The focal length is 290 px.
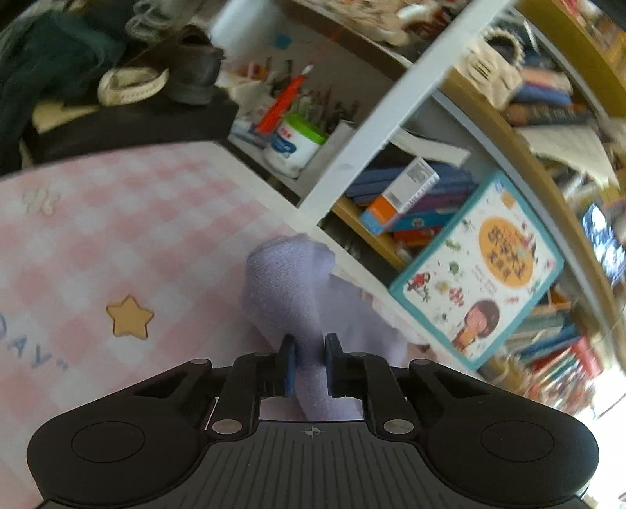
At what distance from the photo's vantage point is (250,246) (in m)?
0.31

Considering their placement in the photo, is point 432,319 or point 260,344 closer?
point 260,344

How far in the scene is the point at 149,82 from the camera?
26.9cm

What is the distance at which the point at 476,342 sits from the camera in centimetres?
45.0

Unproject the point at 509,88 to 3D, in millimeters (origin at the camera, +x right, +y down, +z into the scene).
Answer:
(292, -273, 300)

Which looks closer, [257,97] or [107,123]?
[107,123]

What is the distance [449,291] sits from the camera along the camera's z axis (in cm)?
43.9

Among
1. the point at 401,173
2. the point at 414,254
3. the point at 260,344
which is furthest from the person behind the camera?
the point at 414,254

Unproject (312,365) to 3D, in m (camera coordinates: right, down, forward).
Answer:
(-0.001, 0.043, 0.130)

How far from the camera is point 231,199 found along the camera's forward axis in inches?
13.69

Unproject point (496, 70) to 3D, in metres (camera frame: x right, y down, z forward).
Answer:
(0.271, -0.296, 0.293)

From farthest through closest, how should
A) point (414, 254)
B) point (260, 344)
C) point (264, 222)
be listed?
point (414, 254), point (264, 222), point (260, 344)

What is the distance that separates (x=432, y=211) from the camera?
1.563ft

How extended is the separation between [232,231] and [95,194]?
0.15 meters

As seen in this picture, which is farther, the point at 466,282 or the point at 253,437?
the point at 466,282

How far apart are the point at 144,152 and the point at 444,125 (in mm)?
579

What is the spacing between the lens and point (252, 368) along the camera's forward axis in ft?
0.29

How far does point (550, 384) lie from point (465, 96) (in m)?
0.69

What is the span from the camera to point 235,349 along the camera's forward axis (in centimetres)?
20.8

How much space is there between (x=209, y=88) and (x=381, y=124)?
255 millimetres

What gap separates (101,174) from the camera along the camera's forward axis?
0.22m

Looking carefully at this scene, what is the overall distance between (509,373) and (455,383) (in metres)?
0.57

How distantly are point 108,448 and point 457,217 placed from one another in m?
0.48
